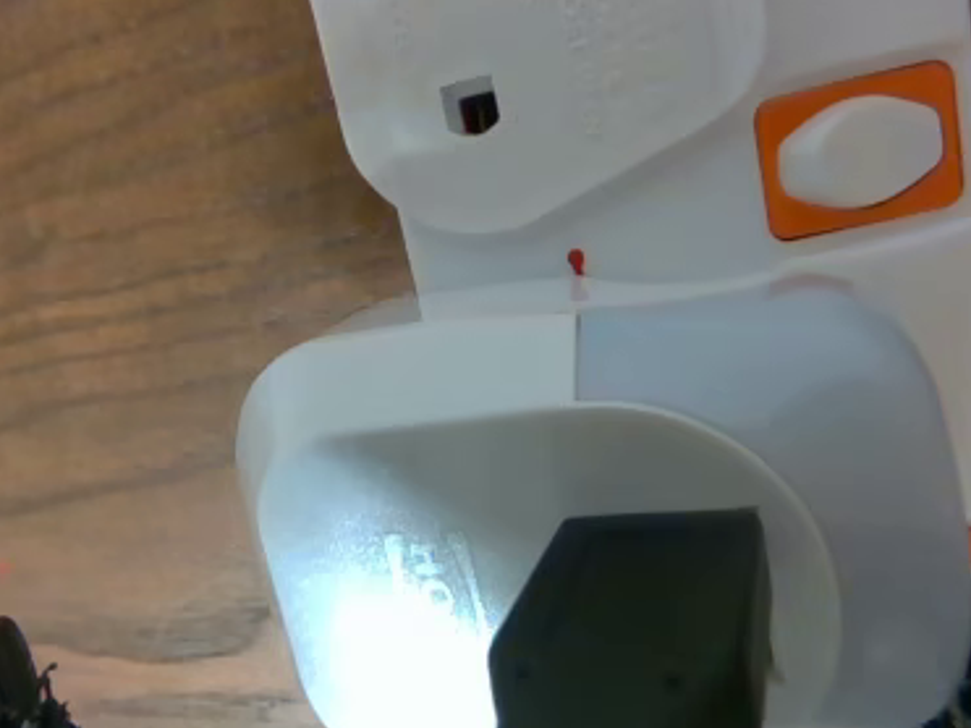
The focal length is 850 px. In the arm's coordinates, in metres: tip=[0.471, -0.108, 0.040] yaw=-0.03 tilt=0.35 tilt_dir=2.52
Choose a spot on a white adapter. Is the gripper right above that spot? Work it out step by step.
White adapter: at (653, 64)
Going straight down, the gripper lands at: (424, 661)
Offset right in the picture ≈ 0.020 m
Offset up in the picture ≈ 0.065 m
Picture right, in the arm's axes = (cos(yaw), sin(yaw)) = (cos(-0.03), sin(-0.03)) = (1.000, -0.030)
Picture up, in the arm's axes = (-sin(yaw), cos(yaw)) = (0.030, 1.000)
Move = offset right × picture right + offset up × picture up = 0.020 × (1.000, -0.030) + 0.065 × (0.030, 1.000) = (0.022, 0.064) m
New position = tip + move = (0.471, -0.108) + (0.022, 0.064) = (0.493, -0.044) m
Length of the move = √(0.022² + 0.064²) = 0.068 m
Lined up (within 0.02 m)? 0.068 ≥ 0.02, so no
